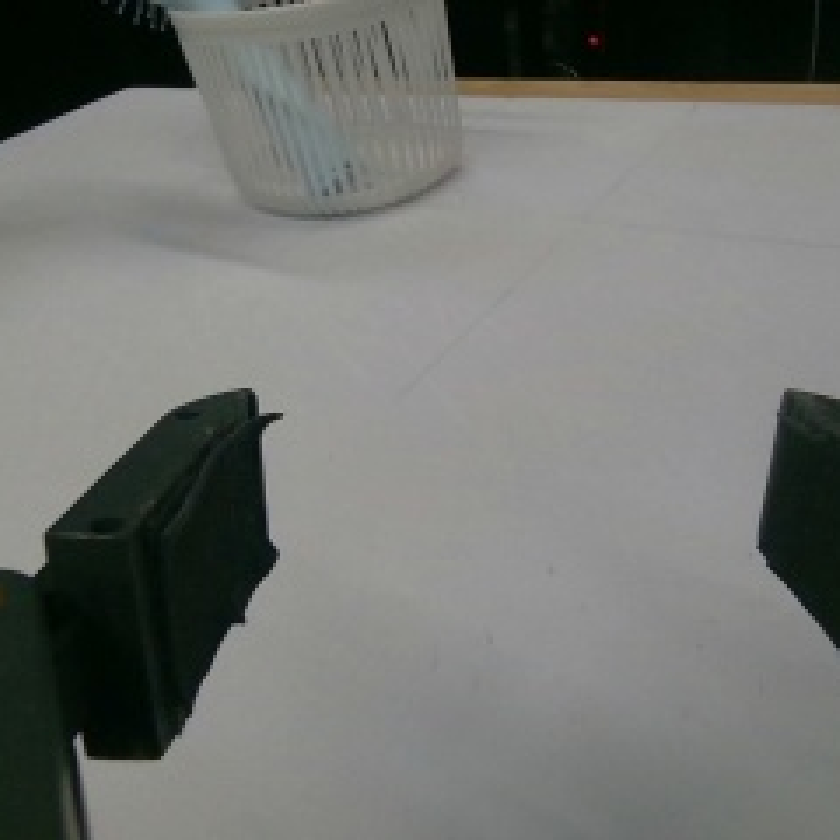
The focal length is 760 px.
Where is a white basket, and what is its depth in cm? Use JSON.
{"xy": [323, 75], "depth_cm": 32.4}
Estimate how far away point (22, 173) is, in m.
0.507
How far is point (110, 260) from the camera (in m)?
0.366
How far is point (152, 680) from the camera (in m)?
0.070
